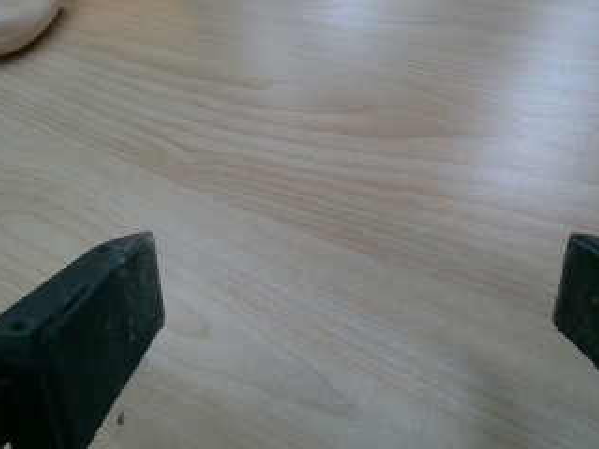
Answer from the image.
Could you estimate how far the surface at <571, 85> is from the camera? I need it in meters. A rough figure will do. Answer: 0.19 meters
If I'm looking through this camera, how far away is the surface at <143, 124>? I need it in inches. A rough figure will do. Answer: 8 inches
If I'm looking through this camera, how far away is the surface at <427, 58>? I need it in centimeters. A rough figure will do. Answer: 22 centimeters
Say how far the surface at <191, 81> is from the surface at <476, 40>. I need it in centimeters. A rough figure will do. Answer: 16 centimeters
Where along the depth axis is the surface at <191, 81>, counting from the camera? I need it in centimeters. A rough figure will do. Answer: 22 centimeters
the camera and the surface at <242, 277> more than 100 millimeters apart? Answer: Yep
